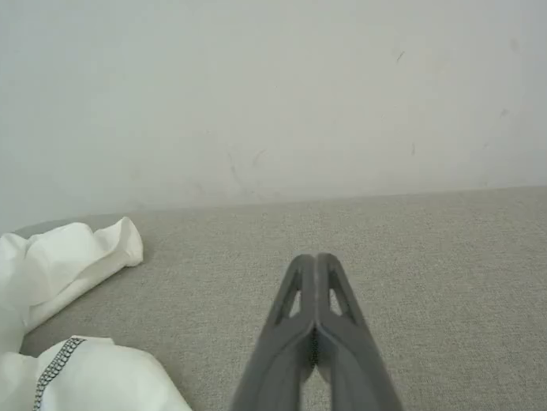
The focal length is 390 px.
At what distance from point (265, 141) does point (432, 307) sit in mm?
364

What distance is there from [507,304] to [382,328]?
95 mm

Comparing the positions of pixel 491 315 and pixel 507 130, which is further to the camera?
pixel 507 130

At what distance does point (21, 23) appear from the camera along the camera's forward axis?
20.14 inches

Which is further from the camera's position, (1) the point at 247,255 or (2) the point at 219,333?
(1) the point at 247,255

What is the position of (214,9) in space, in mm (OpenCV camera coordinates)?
(-67, -229, 481)

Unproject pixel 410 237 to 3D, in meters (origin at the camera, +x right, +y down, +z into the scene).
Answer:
(0.126, 0.029, 0.343)

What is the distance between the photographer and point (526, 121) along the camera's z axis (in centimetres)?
50.6

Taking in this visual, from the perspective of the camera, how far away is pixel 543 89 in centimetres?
48.2

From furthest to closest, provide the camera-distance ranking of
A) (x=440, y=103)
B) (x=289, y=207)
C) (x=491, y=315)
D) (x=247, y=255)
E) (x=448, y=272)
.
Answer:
(x=440, y=103)
(x=289, y=207)
(x=247, y=255)
(x=448, y=272)
(x=491, y=315)

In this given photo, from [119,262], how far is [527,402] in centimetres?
32.8

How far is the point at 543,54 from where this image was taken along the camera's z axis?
46.1cm

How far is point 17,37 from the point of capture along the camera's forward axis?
20.54 inches

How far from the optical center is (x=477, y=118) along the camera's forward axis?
51.3 cm

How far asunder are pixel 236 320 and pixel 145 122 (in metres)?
0.371

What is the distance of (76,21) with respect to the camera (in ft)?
1.656

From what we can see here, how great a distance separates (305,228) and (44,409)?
9.79 inches

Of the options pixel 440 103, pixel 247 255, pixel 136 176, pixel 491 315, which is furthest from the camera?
pixel 136 176

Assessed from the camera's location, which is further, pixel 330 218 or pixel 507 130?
pixel 507 130

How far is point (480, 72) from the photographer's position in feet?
1.580

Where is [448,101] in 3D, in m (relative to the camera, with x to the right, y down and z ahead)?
(0.237, -0.142, 0.505)

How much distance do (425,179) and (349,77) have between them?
0.633 ft

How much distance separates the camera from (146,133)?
574mm
